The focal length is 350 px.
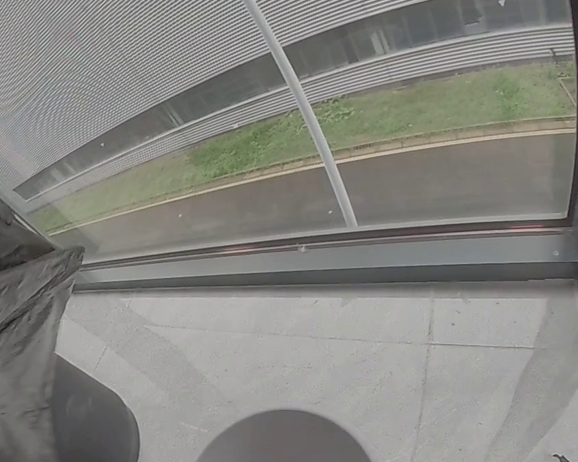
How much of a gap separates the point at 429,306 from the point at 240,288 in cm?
40.8

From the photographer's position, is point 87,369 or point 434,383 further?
point 87,369

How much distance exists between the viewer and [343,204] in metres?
0.702

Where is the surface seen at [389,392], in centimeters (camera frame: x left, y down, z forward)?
(-17.4, 24.6, 55.9)

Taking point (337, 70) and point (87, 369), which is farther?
point (87, 369)

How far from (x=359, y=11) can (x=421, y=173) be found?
27.0 cm

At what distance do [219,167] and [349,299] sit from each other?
1.161 feet

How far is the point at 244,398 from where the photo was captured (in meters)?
0.627

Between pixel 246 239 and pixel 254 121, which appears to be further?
pixel 246 239

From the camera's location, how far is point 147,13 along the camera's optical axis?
483 mm

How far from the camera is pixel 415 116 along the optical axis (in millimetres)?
553

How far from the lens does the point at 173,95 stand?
58.8cm

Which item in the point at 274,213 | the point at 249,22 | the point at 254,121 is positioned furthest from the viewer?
the point at 274,213

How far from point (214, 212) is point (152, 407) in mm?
458

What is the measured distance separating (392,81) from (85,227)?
2.831 ft

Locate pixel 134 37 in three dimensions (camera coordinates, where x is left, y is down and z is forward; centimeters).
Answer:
(21.6, -32.0, 51.1)

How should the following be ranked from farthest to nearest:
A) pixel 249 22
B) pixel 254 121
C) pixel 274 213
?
pixel 274 213, pixel 254 121, pixel 249 22

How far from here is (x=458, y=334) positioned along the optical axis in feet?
1.932

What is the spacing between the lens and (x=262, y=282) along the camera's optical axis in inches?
31.75

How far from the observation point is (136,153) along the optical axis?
69.8cm

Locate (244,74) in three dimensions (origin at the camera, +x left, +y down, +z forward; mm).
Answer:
(56, -242, 547)

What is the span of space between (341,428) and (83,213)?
865 millimetres

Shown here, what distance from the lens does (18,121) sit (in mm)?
656
